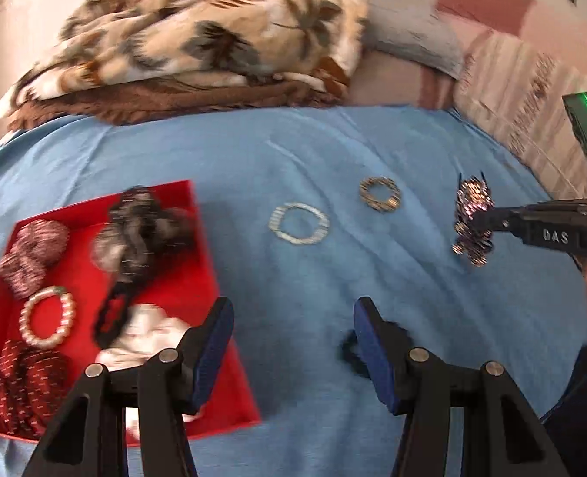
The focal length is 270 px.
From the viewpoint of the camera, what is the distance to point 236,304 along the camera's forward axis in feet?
0.703

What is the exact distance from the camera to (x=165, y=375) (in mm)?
64

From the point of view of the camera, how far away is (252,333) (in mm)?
198

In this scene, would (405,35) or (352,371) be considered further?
(405,35)

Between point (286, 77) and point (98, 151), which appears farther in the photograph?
point (286, 77)

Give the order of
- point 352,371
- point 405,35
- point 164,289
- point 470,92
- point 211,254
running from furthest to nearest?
point 470,92
point 405,35
point 211,254
point 164,289
point 352,371

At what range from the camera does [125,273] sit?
183 millimetres

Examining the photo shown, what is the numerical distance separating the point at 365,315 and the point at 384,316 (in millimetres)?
136

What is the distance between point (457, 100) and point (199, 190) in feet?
2.581

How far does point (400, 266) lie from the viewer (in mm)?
260

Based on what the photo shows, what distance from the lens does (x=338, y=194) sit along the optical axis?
1.078ft

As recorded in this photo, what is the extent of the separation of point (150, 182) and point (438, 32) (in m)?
0.798

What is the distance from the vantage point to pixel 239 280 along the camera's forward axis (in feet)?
0.754

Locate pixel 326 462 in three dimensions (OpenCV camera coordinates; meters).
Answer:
(0.022, 0.151, 0.131)

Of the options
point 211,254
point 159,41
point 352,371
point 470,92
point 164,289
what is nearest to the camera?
point 352,371

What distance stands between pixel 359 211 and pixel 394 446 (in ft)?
0.824

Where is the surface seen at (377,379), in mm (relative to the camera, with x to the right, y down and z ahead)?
(28, 47, 76)

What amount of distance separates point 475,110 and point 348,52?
426 mm

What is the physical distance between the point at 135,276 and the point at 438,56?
0.811 metres

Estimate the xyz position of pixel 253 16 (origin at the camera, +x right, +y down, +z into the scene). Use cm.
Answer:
(-7.5, -40.9, 36.4)

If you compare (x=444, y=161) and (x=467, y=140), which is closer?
(x=444, y=161)

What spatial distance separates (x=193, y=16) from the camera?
35.0cm

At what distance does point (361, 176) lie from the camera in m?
0.361
